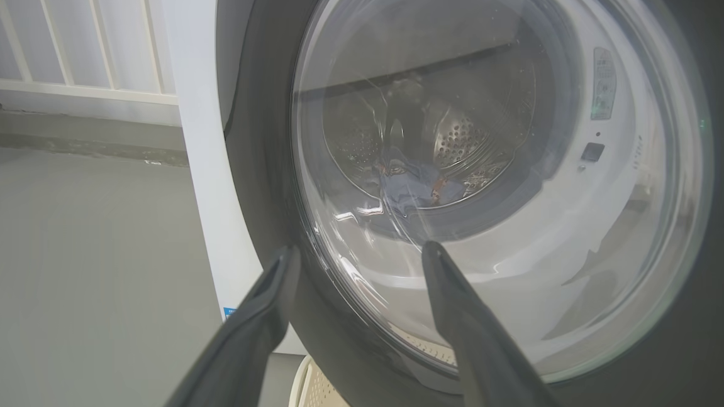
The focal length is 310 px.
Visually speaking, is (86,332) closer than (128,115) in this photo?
Yes

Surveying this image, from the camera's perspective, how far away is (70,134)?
0.924 m

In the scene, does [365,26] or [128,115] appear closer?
[365,26]

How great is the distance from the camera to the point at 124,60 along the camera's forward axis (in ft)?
2.780

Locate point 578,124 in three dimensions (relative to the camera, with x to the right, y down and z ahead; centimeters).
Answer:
(24.3, -8.9, 32.8)

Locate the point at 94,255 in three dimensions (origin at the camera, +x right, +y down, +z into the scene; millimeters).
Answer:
(-617, 120, 696)

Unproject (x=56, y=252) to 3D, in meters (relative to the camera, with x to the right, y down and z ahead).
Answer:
(-0.700, 0.112, 0.685)

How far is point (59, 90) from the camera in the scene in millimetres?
888

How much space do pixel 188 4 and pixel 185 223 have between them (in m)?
0.643

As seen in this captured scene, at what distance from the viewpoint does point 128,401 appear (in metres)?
0.471

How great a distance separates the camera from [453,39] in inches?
11.95

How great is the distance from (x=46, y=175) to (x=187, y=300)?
2.152ft

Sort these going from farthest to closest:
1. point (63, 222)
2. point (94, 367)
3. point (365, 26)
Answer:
1. point (63, 222)
2. point (94, 367)
3. point (365, 26)

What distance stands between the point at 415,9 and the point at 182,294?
2.248 feet

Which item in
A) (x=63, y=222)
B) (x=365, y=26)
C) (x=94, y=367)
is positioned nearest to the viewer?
(x=365, y=26)

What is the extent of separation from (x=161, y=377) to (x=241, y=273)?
25.2 centimetres

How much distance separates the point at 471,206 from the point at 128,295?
2.291 feet

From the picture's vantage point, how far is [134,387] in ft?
1.612

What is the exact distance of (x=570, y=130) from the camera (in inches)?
13.18

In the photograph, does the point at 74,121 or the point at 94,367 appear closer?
the point at 94,367

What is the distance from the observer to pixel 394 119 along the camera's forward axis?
370 millimetres

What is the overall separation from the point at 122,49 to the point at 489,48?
998mm

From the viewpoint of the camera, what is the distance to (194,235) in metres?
0.768
